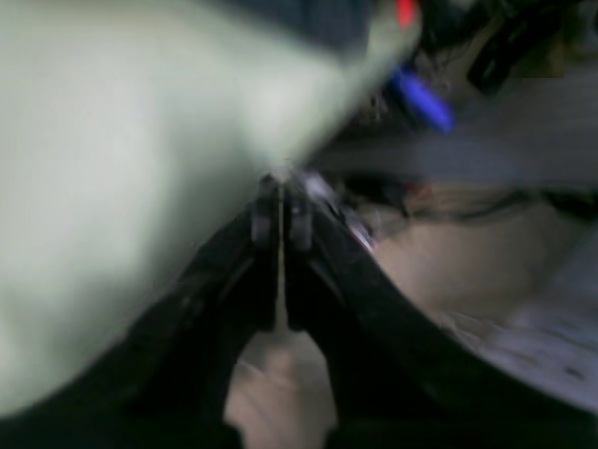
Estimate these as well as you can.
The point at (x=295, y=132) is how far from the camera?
18 centimeters
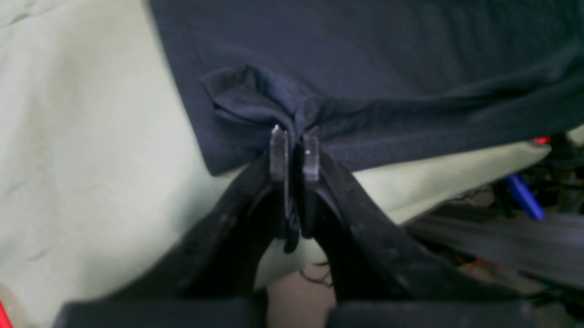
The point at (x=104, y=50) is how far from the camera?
17 centimeters
